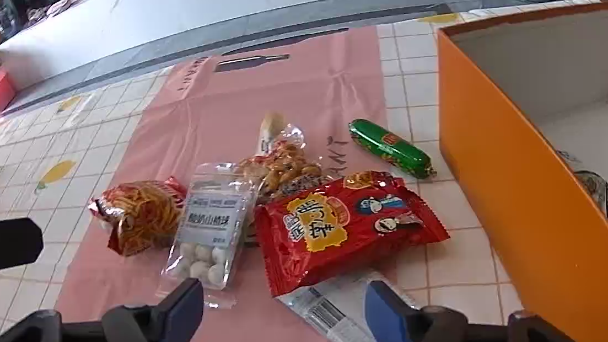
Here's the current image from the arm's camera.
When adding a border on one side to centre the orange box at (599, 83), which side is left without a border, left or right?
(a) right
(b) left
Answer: b
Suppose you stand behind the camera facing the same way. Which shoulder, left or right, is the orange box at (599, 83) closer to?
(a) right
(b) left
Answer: a
